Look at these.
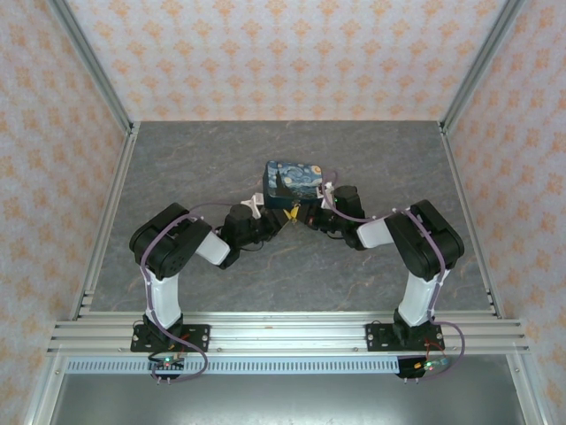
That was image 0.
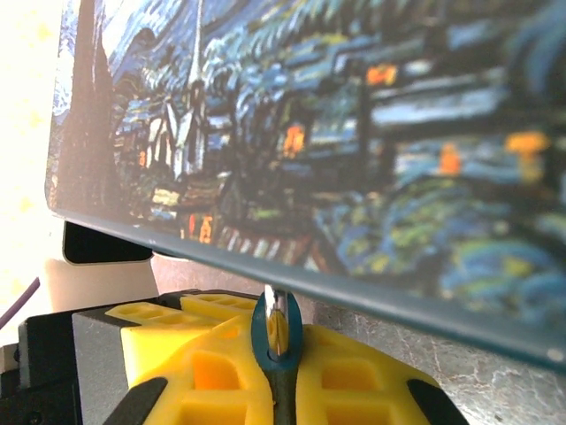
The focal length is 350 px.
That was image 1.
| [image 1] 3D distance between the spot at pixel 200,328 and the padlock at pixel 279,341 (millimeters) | 39 |
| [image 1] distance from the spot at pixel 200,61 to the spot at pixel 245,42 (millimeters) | 11 |
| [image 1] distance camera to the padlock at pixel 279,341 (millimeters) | 70 |
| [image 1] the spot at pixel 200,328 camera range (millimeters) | 100 |
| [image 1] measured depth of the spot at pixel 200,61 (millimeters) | 64 |
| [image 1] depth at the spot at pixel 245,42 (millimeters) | 57 |
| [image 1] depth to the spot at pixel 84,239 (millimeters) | 144 |
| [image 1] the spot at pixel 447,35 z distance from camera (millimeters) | 39 |
